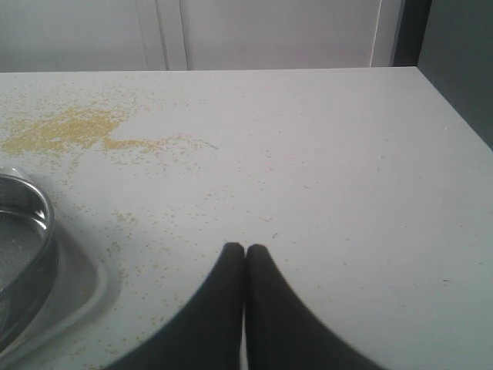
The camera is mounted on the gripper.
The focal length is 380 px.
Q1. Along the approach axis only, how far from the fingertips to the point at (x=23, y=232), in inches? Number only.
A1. 8.6

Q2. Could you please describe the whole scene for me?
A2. A white, flat surface fills most of the view, with small yellowish-brown grains spread over its left side, most thickly towards the back. A round grey container with a shiny rim is partly visible at the left edge, and a dark, tapering gripper reaches in from the bottom. Behind the surface there are pale panels, with a darker area on the right.

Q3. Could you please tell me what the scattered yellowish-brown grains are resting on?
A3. The grains are resting on a white, flat surface.

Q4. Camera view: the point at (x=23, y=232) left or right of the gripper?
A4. left

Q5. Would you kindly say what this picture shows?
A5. It shows a mostly bare white surface with yellowish-brown grains scattered on it, part of a round metallic-looking container at the left, and a dark pointed gripper at the bottom.

